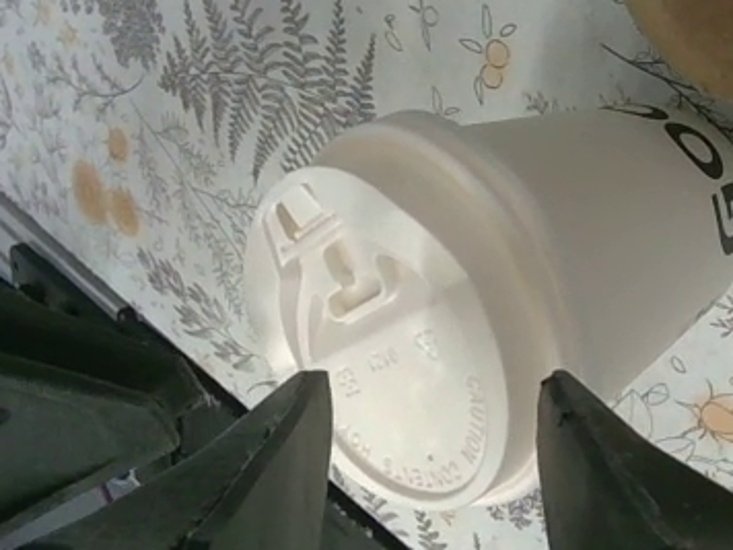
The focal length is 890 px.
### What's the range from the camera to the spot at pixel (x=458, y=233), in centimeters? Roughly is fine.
16 centimeters.

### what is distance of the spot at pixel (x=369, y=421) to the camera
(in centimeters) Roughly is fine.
20 centimeters.

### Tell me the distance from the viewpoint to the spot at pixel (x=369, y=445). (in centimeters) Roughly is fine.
20 centimeters.

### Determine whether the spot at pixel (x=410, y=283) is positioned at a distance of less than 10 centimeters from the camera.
Nope.

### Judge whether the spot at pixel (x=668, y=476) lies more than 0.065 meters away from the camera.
Yep.

